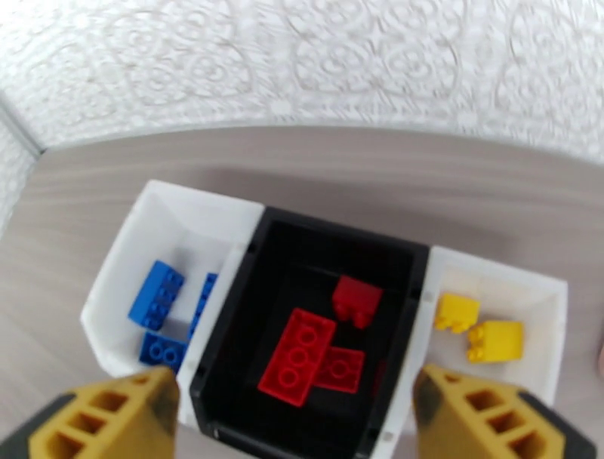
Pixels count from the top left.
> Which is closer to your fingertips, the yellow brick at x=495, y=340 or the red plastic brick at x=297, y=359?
The red plastic brick.
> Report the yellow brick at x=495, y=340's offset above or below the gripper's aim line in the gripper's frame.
Down 79 mm.
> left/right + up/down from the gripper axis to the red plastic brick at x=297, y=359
Left 3 mm and down 90 mm.
